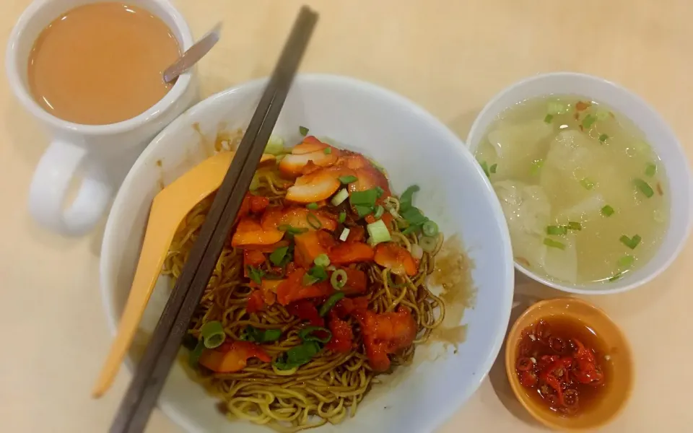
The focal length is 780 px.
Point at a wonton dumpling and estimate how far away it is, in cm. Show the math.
Pixel: (525, 218)
Endpoints: (515, 180), (537, 264)
Size in pixels = sqrt((537 - 515)**2 + (264 - 180)**2) = 87 px
Real size ~ 4.5 cm
Distance = focal length * real size / size in pixels = 780 * 4.5 / 87 = 40.3 cm
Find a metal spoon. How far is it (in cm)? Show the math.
Pixel: (193, 54)
Endpoints: (164, 81), (221, 28)
Size in pixels = sqrt((221 - 164)**2 + (81 - 28)**2) = 78 px
Real size ~ 3.4 cm
Distance = focal length * real size / size in pixels = 780 * 3.4 / 78 = 34.0 cm
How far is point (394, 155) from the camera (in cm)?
38.5
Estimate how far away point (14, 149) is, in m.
0.398
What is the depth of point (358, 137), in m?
0.387
